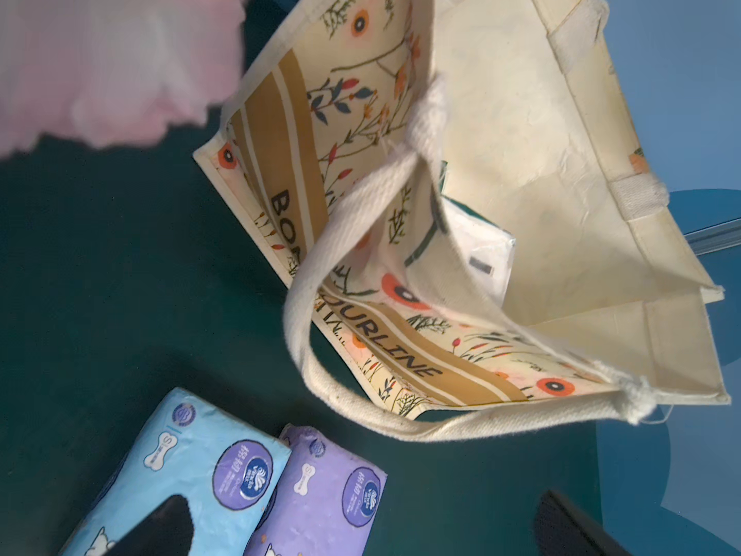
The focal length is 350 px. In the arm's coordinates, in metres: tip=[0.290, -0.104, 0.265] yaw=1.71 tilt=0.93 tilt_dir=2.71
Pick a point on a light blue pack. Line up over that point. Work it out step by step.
Light blue pack: pixel (197, 454)
Going straight down, the gripper lands at: (205, 427)
Gap right in the image ≈ -0.002 m
Gap up in the image ≈ -0.016 m
Image right, in the arm's axes = (cos(yaw), sin(yaw)) = (cos(1.71), sin(1.71)) = (-0.139, 0.990)
Image up, in the arm's axes = (-sin(yaw), cos(yaw)) = (-0.990, -0.139)
Move = gap right × image right + gap up × image up = -0.002 × (-0.139, 0.990) + (-0.016) × (-0.990, -0.139) = (0.016, 0.000) m
Goal = tip + move = (0.290, -0.104) + (0.016, 0.000) = (0.306, -0.104) m
Length of the move = √(0.016² + 0.000²) = 0.016 m
Lined up before moving (within 0.02 m)? 0.016 < 0.02, so yes
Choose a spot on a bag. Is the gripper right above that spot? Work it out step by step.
Bag: pixel (324, 162)
Going straight down, the gripper lands at: (205, 427)
Gap right in the image ≈ 0.031 m
Gap up in the image ≈ 0.155 m
Image right, in the arm's axes = (cos(yaw), sin(yaw)) = (cos(1.71), sin(1.71)) = (-0.139, 0.990)
Image up, in the arm's axes = (-sin(yaw), cos(yaw)) = (-0.990, -0.139)
Move = gap right × image right + gap up × image up = 0.031 × (-0.139, 0.990) + 0.155 × (-0.990, -0.139) = (-0.158, 0.009) m
Goal = tip + move = (0.290, -0.104) + (-0.158, 0.009) = (0.132, -0.095) m
Length of the move = √((-0.158)² + 0.009²) = 0.158 m
Lined up (within 0.02 m)? 0.158 ≥ 0.02, so no
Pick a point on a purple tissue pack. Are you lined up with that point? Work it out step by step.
Purple tissue pack: pixel (307, 542)
Going straight down, the gripper lands at: (205, 427)
Gap right in the image ≈ 0.083 m
Gap up in the image ≈ -0.082 m
Image right, in the arm's axes = (cos(yaw), sin(yaw)) = (cos(1.71), sin(1.71)) = (-0.139, 0.990)
Image up, in the arm's axes = (-sin(yaw), cos(yaw)) = (-0.990, -0.139)
Move = gap right × image right + gap up × image up = 0.083 × (-0.139, 0.990) + (-0.082) × (-0.990, -0.139) = (0.070, 0.094) m
Goal = tip + move = (0.290, -0.104) + (0.070, 0.094) = (0.360, -0.010) m
Length of the move = √(0.070² + 0.094²) = 0.117 m
Lined up (within 0.02 m)? 0.117 ≥ 0.02, so no
